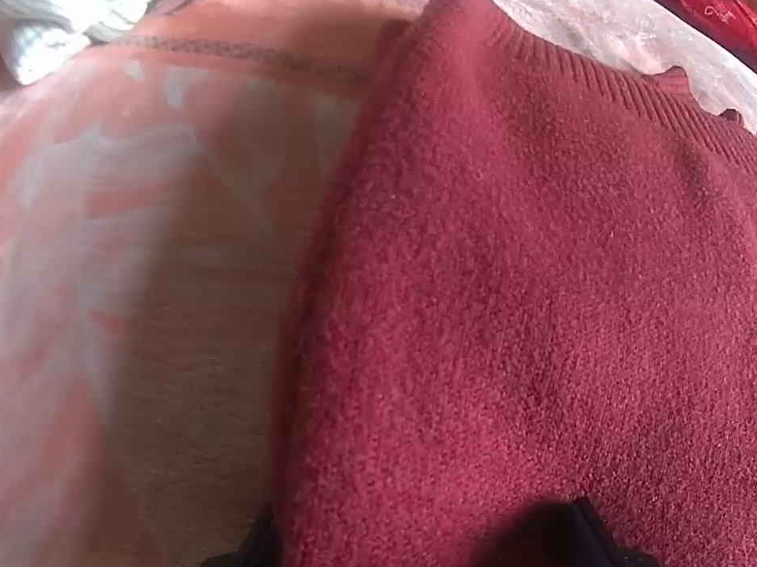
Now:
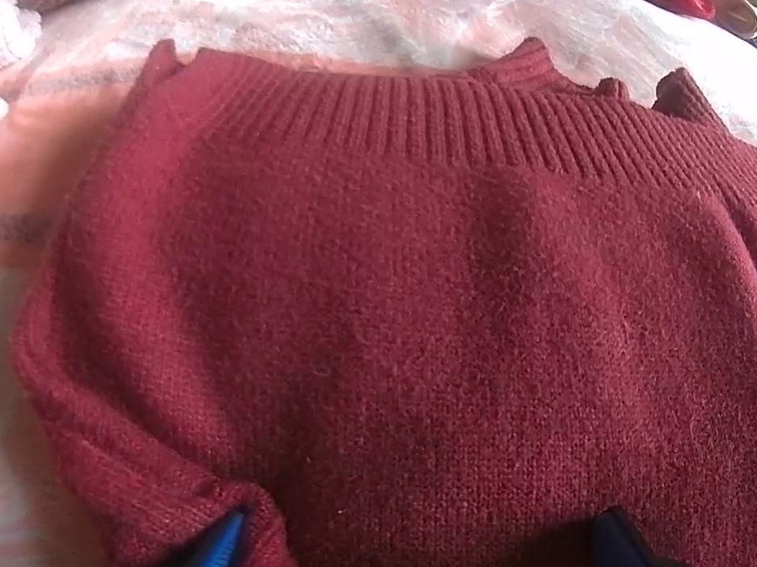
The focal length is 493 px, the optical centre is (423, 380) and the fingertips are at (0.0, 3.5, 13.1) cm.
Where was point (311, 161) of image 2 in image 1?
[571, 86]
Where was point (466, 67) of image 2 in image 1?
[633, 72]
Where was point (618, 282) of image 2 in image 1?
[754, 222]
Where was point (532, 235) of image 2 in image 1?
[709, 177]
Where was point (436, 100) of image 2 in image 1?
[631, 82]
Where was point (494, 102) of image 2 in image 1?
[667, 98]
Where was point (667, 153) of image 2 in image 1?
out of view
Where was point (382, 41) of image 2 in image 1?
[569, 37]
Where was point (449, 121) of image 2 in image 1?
[644, 97]
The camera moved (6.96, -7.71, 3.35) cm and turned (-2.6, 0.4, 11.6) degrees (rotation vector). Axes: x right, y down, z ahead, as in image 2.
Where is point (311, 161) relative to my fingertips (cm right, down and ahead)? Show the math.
Same point in image 1: (571, 86)
Lens distortion: too large to triangulate
Depth by eye ~ 13.9 cm
Right of the camera ~ -3.5 cm
Down from the camera ~ -6.8 cm
From the fingertips = (right, down, depth) - fingertips = (-3.5, -6.8, 13.9) - (0.0, 3.5, 13.1) = (-3.5, -10.3, 0.8) cm
If I closed now, would that point be between the fingertips? no
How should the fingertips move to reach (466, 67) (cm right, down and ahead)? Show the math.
Same point in image 1: (633, 72)
Lens distortion: too large to triangulate
Depth by eye ~ 22.1 cm
Right of the camera ~ 2.2 cm
Down from the camera ~ -16.5 cm
From the fingertips = (right, down, depth) - fingertips = (2.2, -16.5, 22.1) - (0.0, 3.5, 13.1) = (2.2, -20.0, 9.0) cm
If I closed now, would that point be between the fingertips? no
